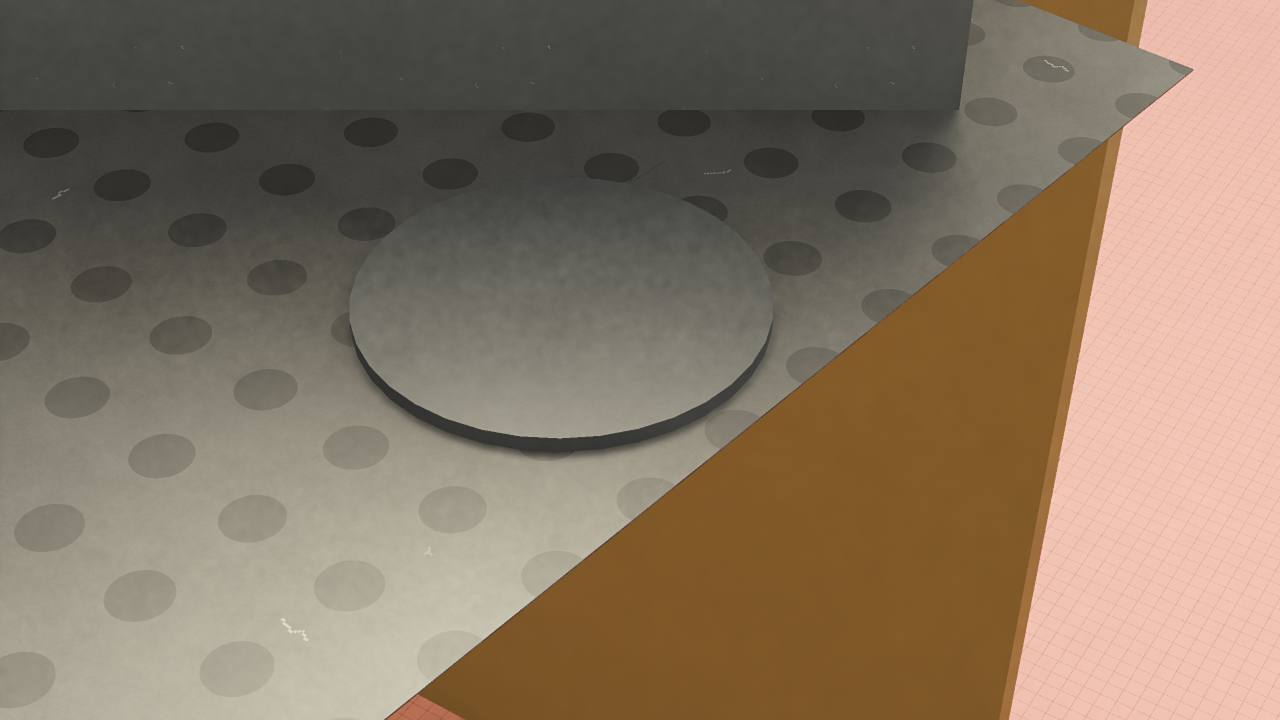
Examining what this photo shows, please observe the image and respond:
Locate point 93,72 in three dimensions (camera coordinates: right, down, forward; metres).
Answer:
(-0.146, -0.077, 0.541)

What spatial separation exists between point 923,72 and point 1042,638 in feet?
3.910

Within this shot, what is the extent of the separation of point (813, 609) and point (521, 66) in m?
0.793

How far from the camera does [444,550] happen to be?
42.0 cm

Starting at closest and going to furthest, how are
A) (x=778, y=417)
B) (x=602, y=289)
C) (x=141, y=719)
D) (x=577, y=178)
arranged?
1. (x=141, y=719)
2. (x=602, y=289)
3. (x=577, y=178)
4. (x=778, y=417)

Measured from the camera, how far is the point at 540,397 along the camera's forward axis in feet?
1.481

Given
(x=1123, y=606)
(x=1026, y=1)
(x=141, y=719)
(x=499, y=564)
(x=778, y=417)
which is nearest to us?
(x=141, y=719)

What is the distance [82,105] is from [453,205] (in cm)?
11.5

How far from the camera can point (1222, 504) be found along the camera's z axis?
179.4 cm

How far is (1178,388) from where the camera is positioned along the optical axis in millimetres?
1917

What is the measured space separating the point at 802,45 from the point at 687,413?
136 millimetres

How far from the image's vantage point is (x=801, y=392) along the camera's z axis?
1184 mm

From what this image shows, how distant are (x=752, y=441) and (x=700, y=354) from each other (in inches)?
30.35

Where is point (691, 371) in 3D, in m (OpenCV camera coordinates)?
(0.012, 0.003, 0.459)

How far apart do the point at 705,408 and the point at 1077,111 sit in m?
0.166

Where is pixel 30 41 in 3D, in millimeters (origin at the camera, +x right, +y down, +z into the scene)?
(-161, -84, 534)

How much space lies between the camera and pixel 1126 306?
201.4 cm

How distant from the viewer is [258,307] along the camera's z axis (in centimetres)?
48.2

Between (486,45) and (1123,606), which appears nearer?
(486,45)

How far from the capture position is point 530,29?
53.5cm

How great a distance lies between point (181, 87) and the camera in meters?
0.544

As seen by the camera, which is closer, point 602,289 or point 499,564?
point 499,564

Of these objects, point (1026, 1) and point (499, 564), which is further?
point (1026, 1)
